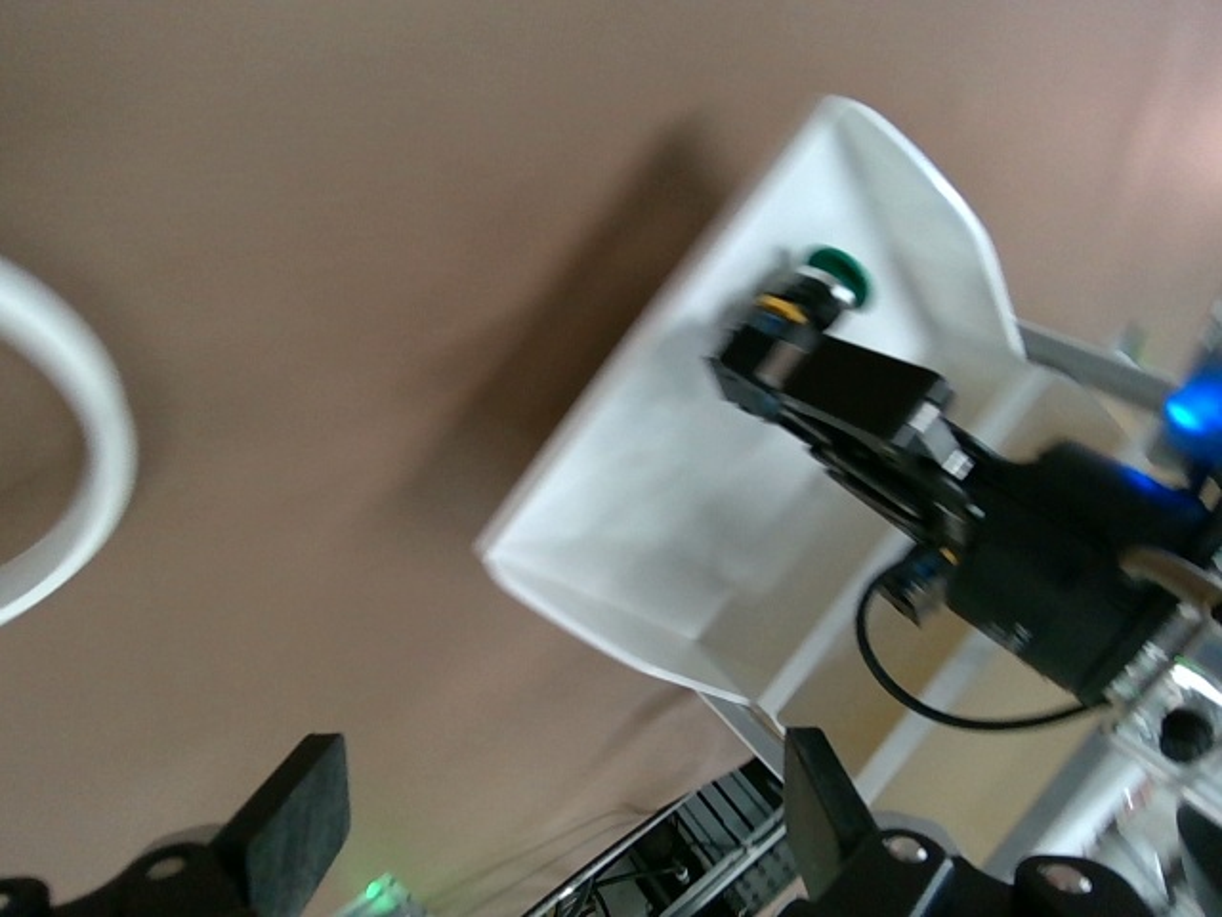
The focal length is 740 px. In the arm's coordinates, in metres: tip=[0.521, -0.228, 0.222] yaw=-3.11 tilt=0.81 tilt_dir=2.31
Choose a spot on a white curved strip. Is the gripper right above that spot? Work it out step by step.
White curved strip: at (41, 325)
Going straight down, the gripper lands at: (284, 341)
Error right in the image: about -0.075 m
Error up in the image: about 0.037 m
Image right, in the arm's axes = (cos(yaw), sin(yaw)) = (cos(-3.11), sin(-3.11)) = (-1.000, -0.032)
Image up, in the arm's axes = (-sin(yaw), cos(yaw)) = (0.032, -1.000)
Move = error right * image right + error up * image up = -0.075 * (-1.000, -0.032) + 0.037 * (0.032, -1.000) = (0.076, -0.035) m
Target = tip + move = (0.521, -0.228) + (0.076, -0.035) = (0.597, -0.263) m
Length of the move = sqrt(0.076^2 + (-0.035)^2) = 0.084 m
Lined up (within 0.02 m)? 0.084 >= 0.02, so no
